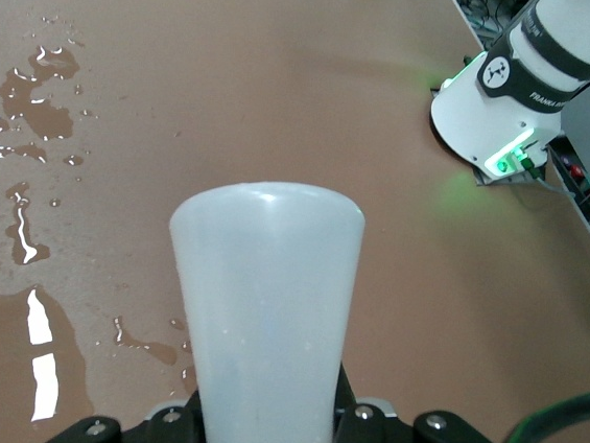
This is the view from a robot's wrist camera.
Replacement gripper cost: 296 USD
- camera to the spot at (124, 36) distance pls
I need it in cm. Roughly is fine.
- 48 cm
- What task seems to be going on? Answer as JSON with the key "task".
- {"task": "handling a translucent container near spilled liquid"}
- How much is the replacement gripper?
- The replacement gripper costs 296 USD.
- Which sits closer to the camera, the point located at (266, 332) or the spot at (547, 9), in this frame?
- the point located at (266, 332)
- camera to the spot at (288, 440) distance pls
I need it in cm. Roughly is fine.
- 12 cm
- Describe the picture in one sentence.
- A gripper holds a translucent white cup-like container over a brown surface with puddles of clear liquid, with a white robot arm base lit green at the upper right.
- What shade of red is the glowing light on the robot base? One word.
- Green
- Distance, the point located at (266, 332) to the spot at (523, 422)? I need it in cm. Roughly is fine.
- 7 cm
